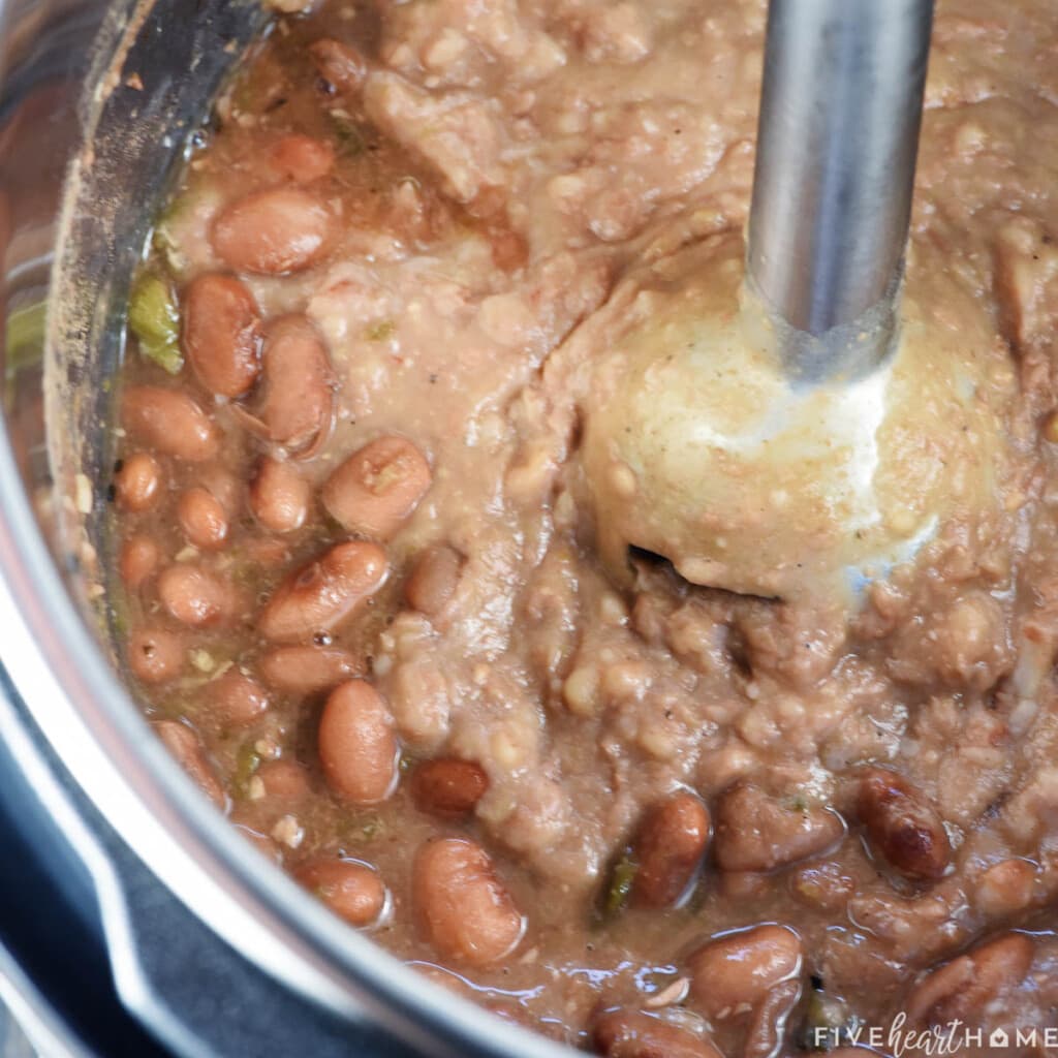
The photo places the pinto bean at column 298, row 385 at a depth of 10.6 in.
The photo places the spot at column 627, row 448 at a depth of 10.3 in.
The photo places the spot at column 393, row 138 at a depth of 11.3 in.
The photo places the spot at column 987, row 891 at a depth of 10.1 in.
